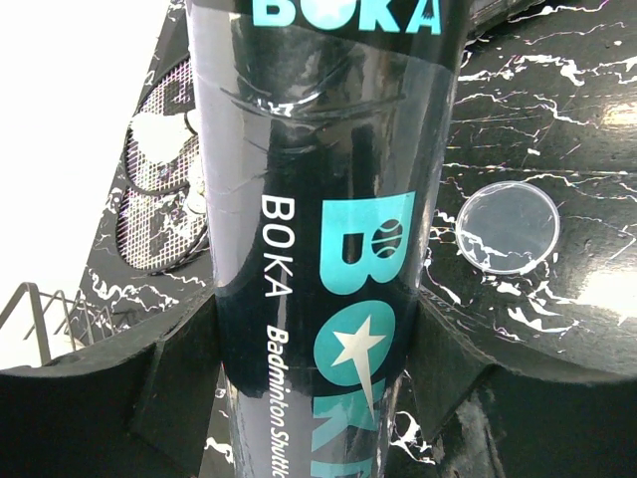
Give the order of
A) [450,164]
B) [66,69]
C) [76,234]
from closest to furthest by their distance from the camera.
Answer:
1. [450,164]
2. [66,69]
3. [76,234]

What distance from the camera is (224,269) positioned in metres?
0.101

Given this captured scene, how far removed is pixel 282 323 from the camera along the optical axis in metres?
0.097

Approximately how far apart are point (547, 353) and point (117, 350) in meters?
0.251

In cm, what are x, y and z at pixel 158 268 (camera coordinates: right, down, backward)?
(-20.7, 3.3, -49.7)

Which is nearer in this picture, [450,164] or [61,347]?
[450,164]

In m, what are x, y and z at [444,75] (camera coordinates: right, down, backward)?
(0.026, -0.035, -0.080)

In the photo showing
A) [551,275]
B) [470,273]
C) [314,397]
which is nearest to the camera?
[314,397]

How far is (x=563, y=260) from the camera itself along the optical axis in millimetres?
249

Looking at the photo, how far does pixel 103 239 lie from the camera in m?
0.608

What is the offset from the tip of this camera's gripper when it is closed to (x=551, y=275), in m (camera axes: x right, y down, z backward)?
(0.153, 0.002, -0.102)

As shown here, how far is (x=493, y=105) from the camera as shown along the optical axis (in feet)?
0.980

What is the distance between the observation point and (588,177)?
251 millimetres

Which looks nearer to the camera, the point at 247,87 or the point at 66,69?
the point at 247,87

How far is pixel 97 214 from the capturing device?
62.9cm

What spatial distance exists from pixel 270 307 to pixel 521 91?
0.285 metres

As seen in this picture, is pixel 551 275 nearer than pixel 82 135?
Yes

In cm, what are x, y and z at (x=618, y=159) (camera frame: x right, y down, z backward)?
(19.0, -5.3, -24.4)

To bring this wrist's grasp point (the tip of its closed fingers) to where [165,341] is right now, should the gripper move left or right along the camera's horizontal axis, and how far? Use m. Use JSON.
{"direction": "left", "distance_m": 0.034}

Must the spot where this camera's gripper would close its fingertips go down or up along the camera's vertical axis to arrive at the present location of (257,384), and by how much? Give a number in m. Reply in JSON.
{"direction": "down", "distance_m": 0.021}

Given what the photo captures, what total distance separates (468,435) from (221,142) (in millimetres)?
87

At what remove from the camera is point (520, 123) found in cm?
28.4

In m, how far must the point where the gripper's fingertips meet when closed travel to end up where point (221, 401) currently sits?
0.296

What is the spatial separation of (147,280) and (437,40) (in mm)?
512

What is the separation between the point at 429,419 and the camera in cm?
11.9

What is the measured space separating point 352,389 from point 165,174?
48.4 cm

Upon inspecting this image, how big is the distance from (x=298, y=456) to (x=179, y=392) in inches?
1.77
